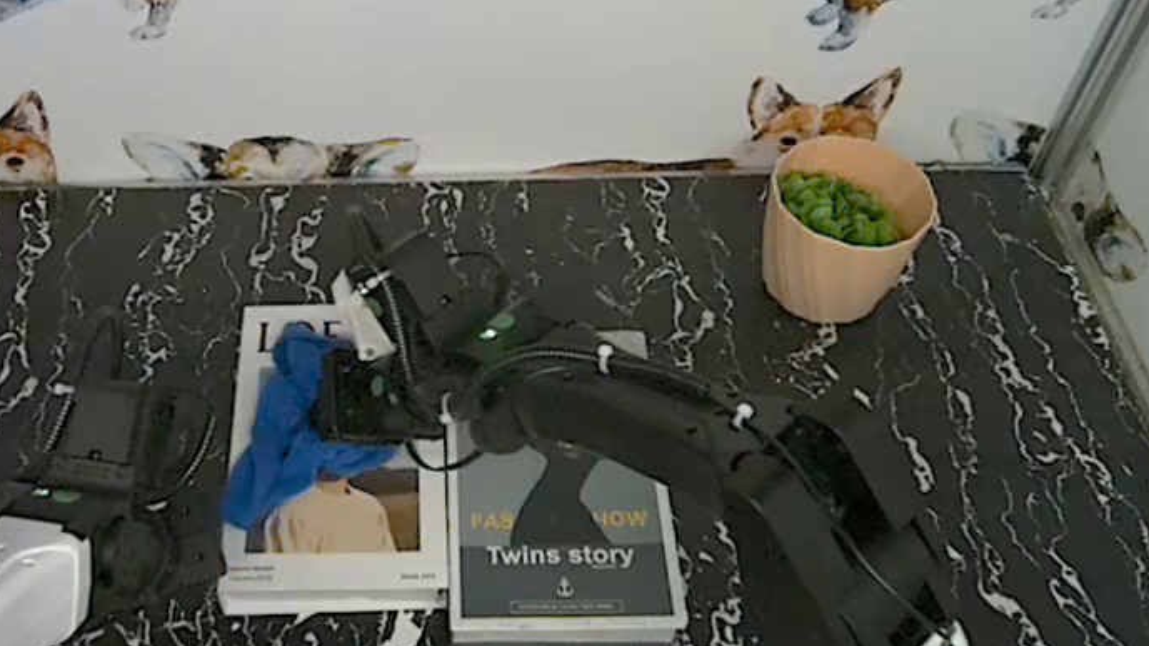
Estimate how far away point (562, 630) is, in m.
0.901
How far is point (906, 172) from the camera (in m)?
1.086
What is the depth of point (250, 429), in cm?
99.7
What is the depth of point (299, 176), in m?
1.268
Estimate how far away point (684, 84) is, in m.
1.206
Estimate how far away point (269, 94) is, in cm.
121.7
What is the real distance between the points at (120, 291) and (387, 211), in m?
0.267
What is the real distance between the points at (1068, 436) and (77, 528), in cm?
83.3
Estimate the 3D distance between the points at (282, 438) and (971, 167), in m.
0.772
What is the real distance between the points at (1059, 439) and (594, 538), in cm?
42.7
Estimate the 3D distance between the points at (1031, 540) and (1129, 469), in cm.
12.0
